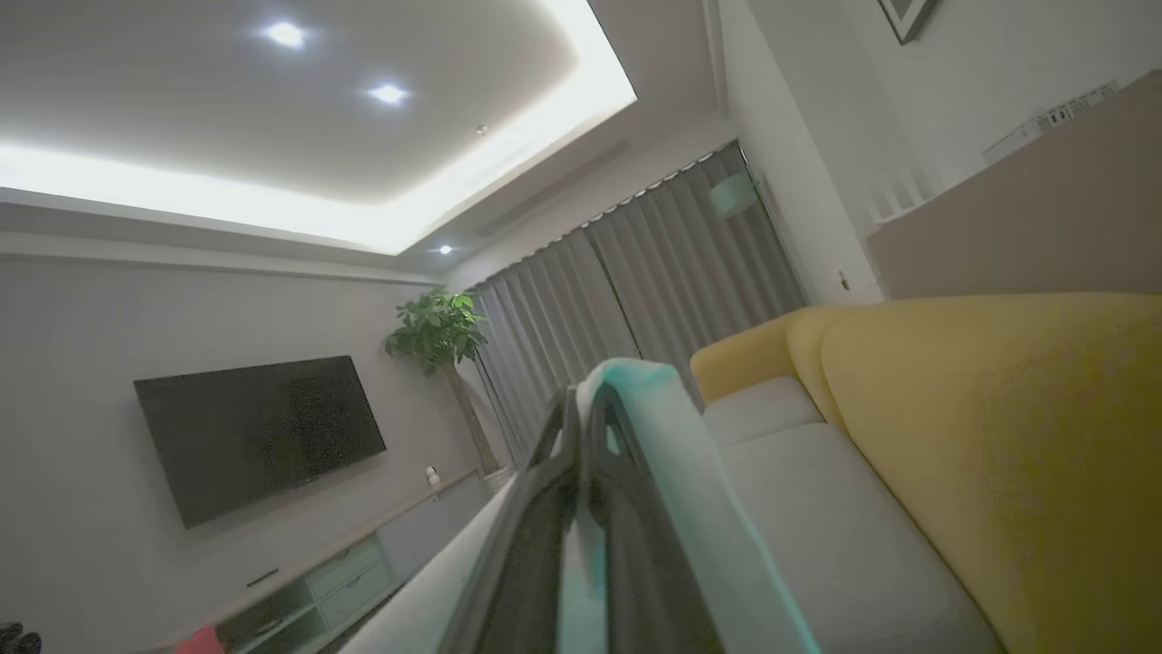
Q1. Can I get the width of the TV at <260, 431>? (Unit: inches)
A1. 29.3in.

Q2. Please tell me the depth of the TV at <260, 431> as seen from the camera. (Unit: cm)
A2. 243.7cm.

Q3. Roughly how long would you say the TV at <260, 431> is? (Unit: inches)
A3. 47.7in.

